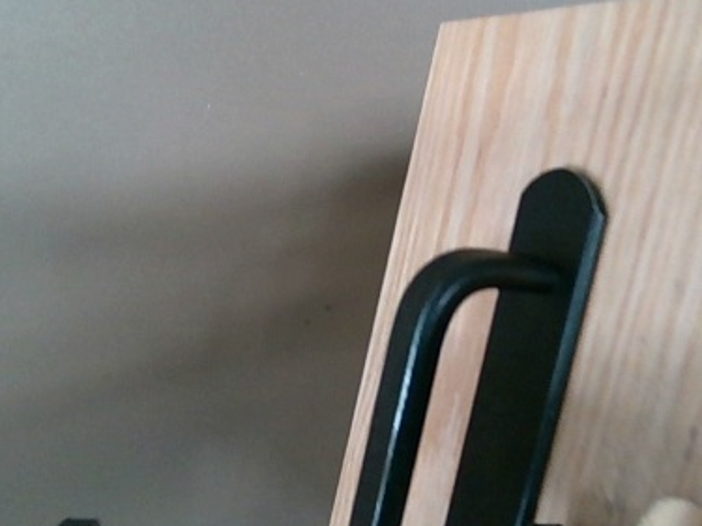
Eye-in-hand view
<question>Find which of the point at (433, 116) and the point at (573, 47) lies farther from the camera.</question>
<answer>the point at (433, 116)</answer>
<question>please estimate depth for the long black metal bar handle located at (463, 463)
No need to be exact. Don't use digits.</question>
<answer>eighteen centimetres</answer>
<question>How much larger is the depth of the point at (139, 298) than that of the point at (399, 482)? No need to be exact. Don't use digits.</question>
<answer>twenty-three centimetres</answer>
<question>What distance is the point at (2, 261) from the camera at? No need to be exact. Don't use digits.</question>
<answer>thirty-five centimetres</answer>
<question>I'd like the distance from the camera to the point at (566, 482). No need to be exact. Don't use digits.</question>
<answer>fifteen centimetres</answer>
